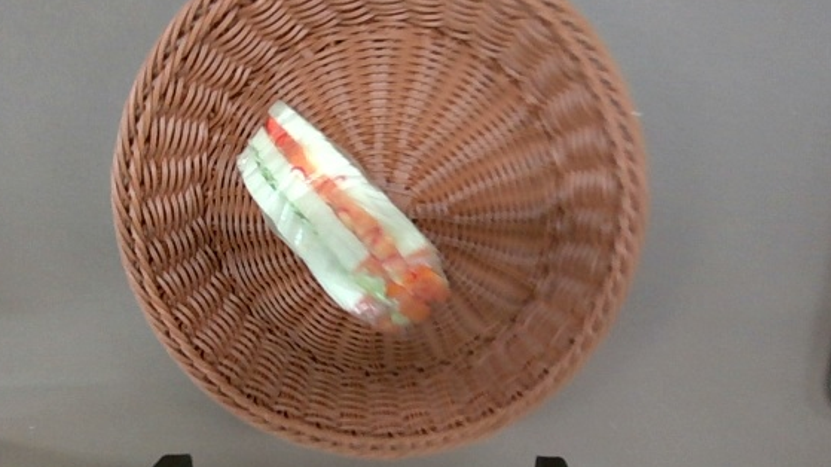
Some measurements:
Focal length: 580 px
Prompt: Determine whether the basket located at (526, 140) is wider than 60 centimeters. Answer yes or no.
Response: no

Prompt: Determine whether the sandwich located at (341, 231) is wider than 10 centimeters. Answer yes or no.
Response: no

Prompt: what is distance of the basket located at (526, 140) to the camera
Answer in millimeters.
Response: 349

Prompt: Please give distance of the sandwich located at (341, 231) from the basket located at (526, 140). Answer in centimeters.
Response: 14.8

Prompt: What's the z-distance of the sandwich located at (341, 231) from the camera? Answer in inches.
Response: 10.3

